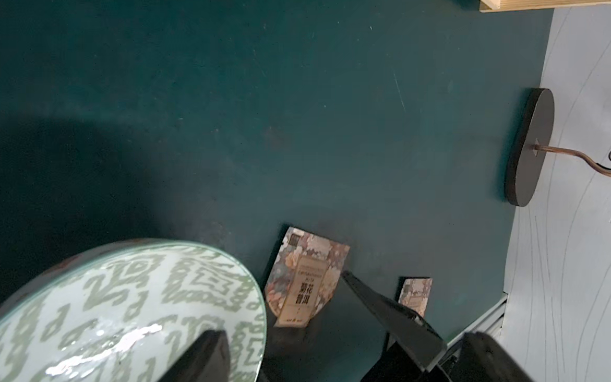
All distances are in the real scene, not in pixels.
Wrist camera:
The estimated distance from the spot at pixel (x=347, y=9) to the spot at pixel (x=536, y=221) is sixty-five centimetres.
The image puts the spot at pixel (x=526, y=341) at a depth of seventy-two centimetres.
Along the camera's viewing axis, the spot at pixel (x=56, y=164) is sixteen centimetres out.
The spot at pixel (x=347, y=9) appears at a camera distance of twenty-five centimetres.
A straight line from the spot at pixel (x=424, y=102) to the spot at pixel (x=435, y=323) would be thirty centimetres long.
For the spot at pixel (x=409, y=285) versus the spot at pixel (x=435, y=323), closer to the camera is the spot at pixel (x=409, y=285).
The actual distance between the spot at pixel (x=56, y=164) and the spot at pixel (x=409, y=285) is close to thirty-five centimetres.
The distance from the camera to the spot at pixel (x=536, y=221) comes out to sixty-nine centimetres.
